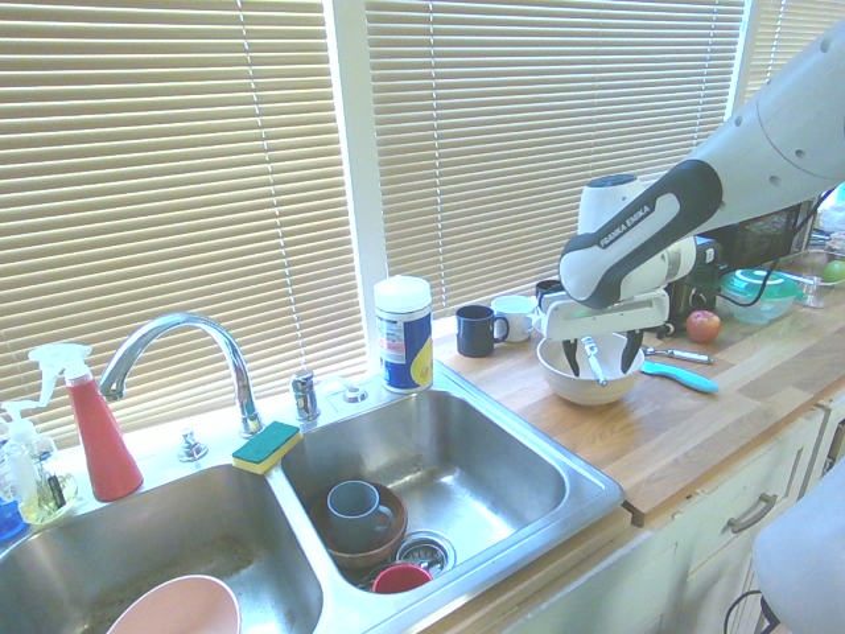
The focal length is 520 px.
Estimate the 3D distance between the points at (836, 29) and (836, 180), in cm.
11.8
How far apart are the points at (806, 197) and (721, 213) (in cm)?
6.8
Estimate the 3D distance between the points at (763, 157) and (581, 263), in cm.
22.3
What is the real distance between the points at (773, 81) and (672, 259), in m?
0.243
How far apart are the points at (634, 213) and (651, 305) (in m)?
0.314
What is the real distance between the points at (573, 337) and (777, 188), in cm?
41.7
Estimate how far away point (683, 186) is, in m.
0.495
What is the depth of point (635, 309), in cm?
81.9
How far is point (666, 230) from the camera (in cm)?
52.4
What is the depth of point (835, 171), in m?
0.428
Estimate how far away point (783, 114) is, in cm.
42.4
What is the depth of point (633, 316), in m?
0.825
